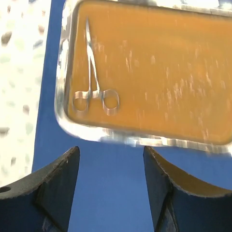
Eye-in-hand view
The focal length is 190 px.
the steel tray at <172, 82> fingertip range (m) = 0.14
